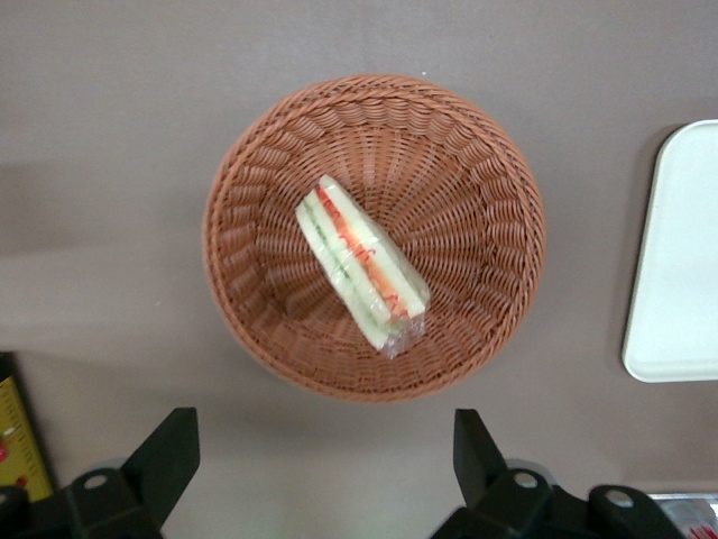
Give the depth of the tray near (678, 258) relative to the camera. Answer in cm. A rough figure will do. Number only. 43
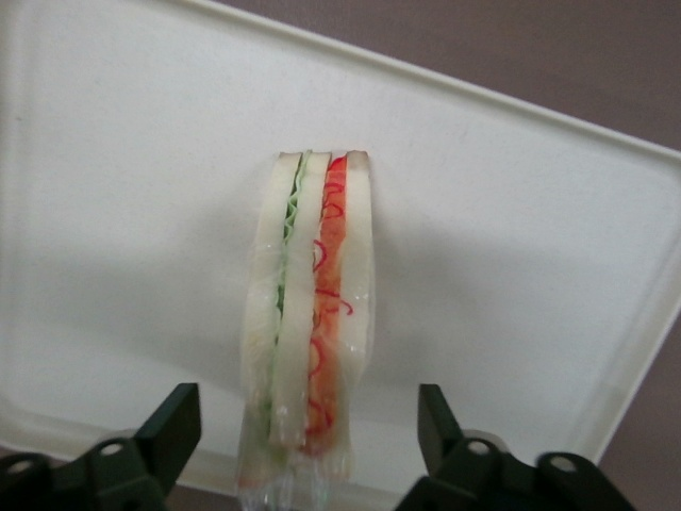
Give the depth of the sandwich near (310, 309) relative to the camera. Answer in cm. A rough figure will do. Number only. 16
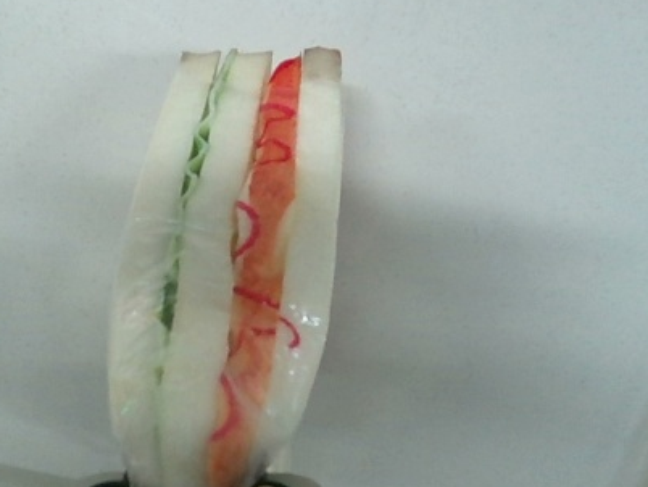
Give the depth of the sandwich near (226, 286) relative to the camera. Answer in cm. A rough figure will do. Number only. 13
